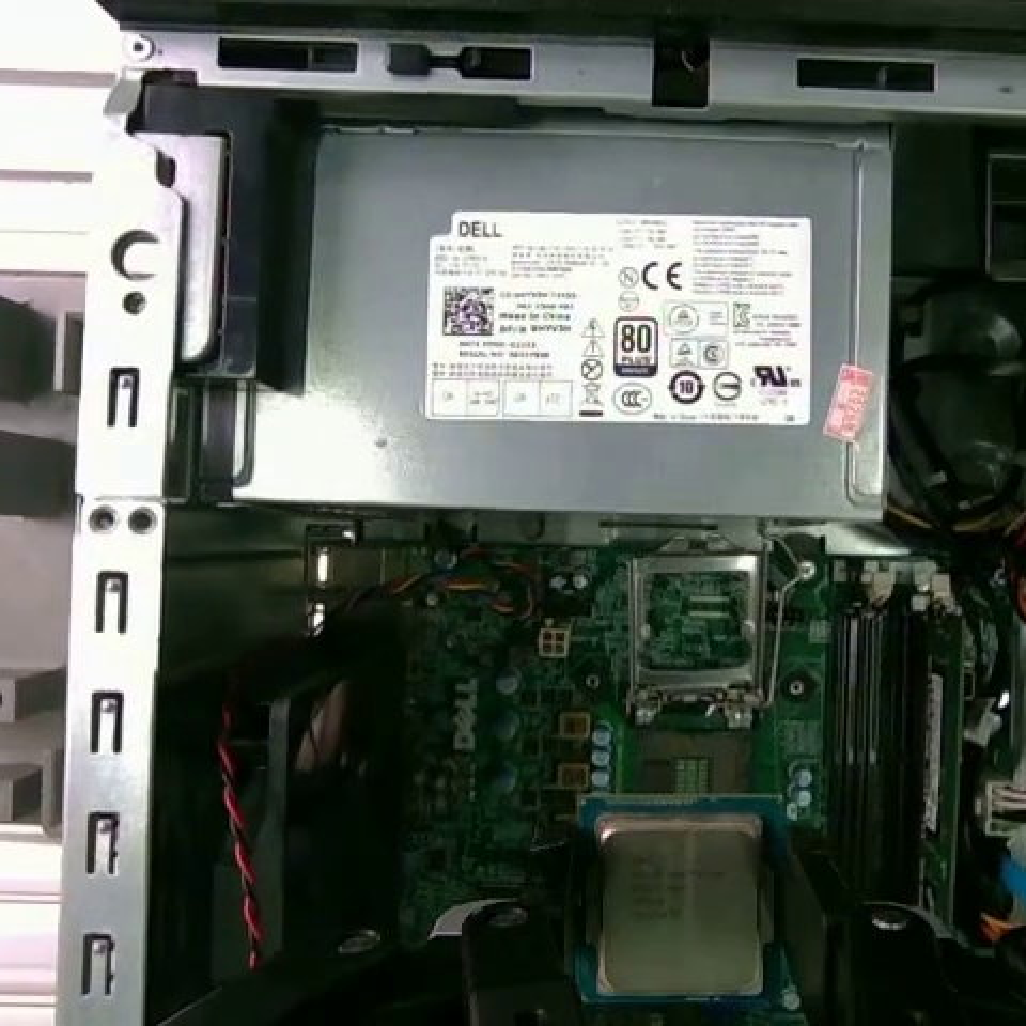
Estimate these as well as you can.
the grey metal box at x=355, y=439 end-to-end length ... 4.6 in
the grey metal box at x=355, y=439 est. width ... 3.1 in
